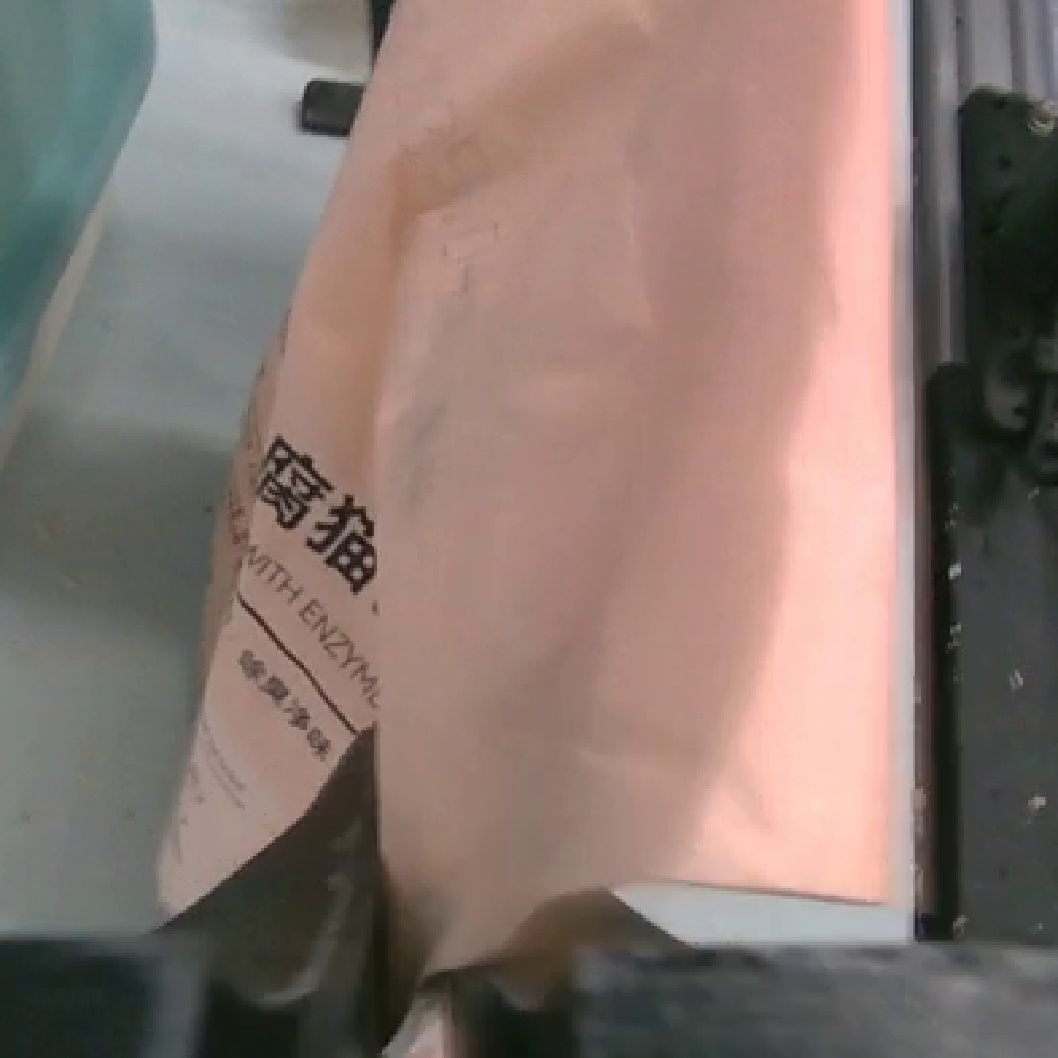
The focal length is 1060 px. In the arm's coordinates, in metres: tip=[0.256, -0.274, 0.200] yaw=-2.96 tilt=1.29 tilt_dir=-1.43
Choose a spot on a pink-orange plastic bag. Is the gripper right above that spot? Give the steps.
Pink-orange plastic bag: pixel (561, 526)
Spot straight below the gripper: (410, 733)
Offset right in the image ≈ 0.006 m
Offset up in the image ≈ 0.002 m
Image right, in the arm's axes = (cos(yaw), sin(yaw)) = (cos(-2.96), sin(-2.96)) = (-0.984, -0.181)
Image up, in the arm's axes = (-sin(yaw), cos(yaw)) = (0.181, -0.984)
Move = offset right · image right + offset up · image up = 0.006 · (-0.984, -0.181) + 0.002 · (0.181, -0.984) = (-0.006, -0.003) m
Goal = tip + move = (0.256, -0.274) + (-0.006, -0.003) = (0.250, -0.277) m
Length of the move = √((-0.006)² + (-0.003)²) = 0.007 m
Lined up (within 0.02 m)? 0.007 < 0.02, so yes
